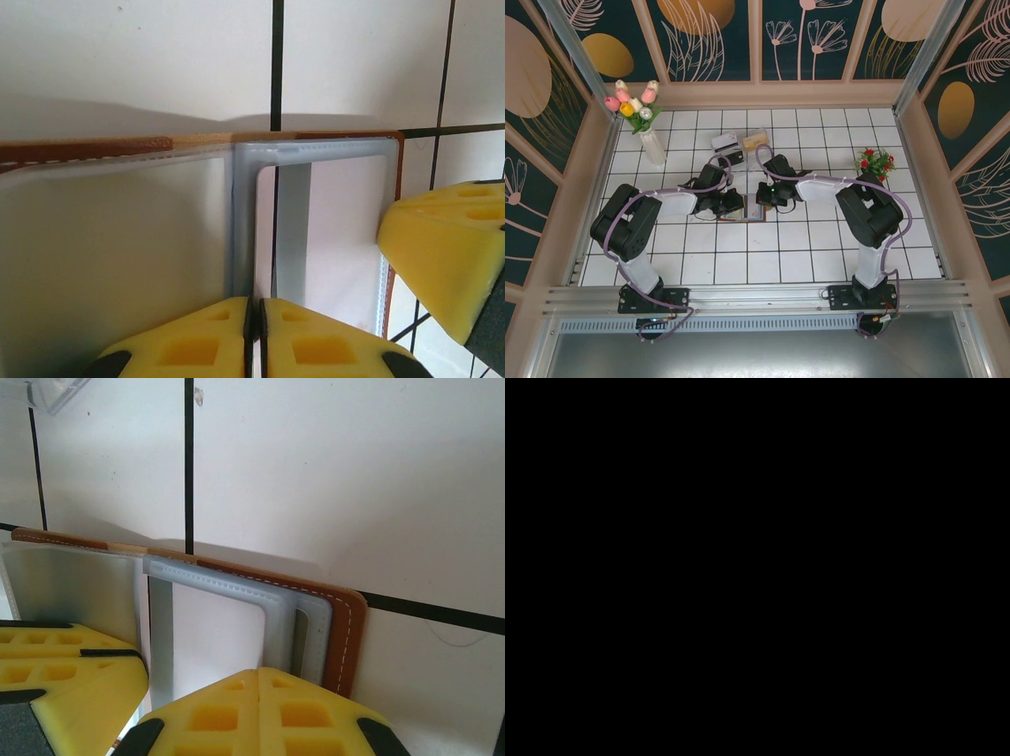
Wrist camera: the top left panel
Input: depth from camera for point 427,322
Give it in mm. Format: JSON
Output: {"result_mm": 192}
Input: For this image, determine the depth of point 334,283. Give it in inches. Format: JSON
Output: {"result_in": 4.6}
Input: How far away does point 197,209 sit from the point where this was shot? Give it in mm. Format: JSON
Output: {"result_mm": 82}
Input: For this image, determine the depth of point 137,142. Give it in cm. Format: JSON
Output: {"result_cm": 7.2}
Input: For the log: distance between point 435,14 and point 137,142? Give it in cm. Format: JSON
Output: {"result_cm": 13.4}
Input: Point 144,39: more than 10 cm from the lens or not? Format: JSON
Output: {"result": false}
